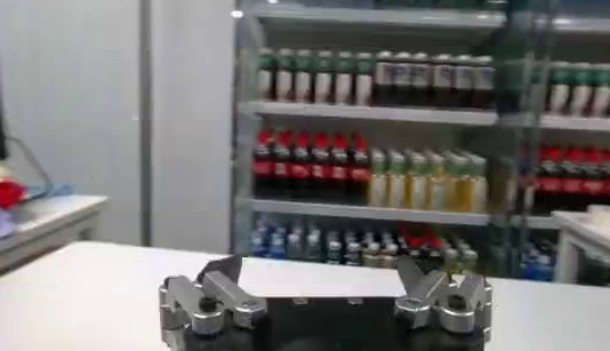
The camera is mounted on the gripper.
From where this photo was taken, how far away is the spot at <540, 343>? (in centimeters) Around 47.5 cm.
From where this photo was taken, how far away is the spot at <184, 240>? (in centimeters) Around 207.9 cm.
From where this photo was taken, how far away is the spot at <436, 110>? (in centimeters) Around 133.1 cm.
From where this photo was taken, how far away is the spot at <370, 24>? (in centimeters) Around 140.8 cm.
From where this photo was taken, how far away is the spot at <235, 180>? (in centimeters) Around 131.2 cm.
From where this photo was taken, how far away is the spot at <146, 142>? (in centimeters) Around 201.6 cm.
